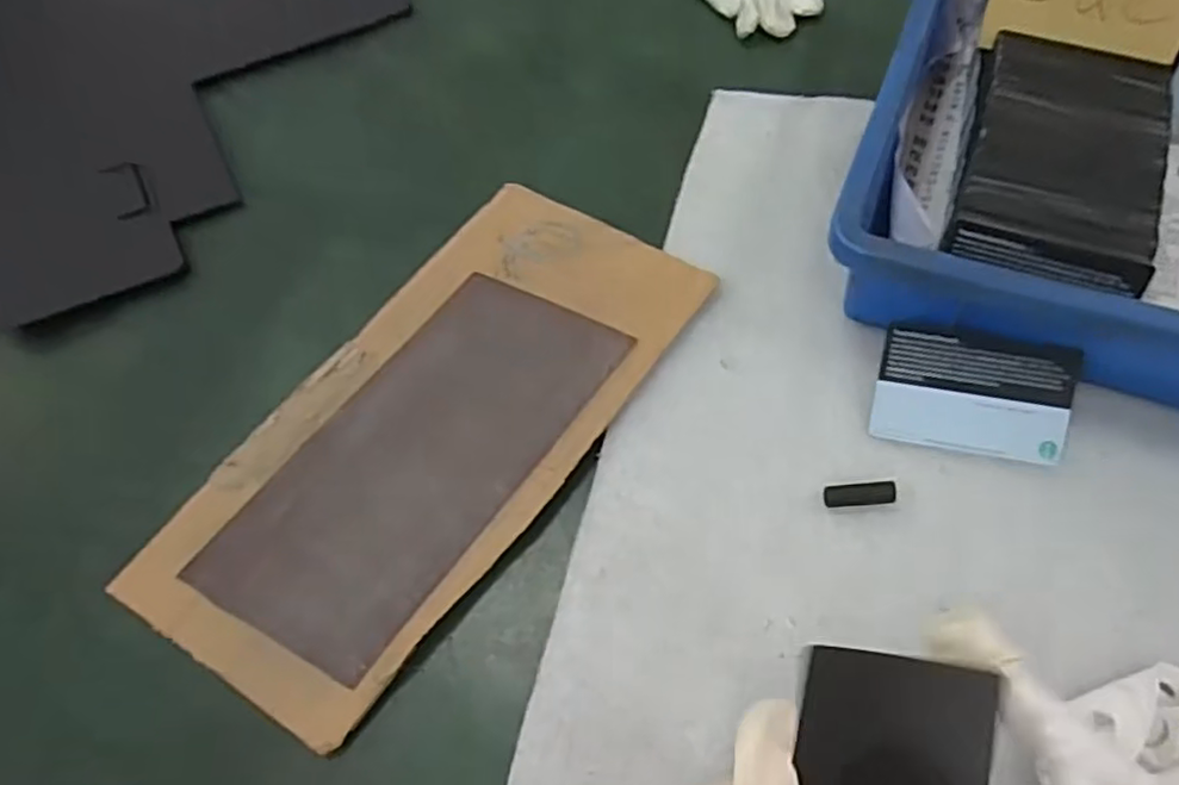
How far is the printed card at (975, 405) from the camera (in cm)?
34.1
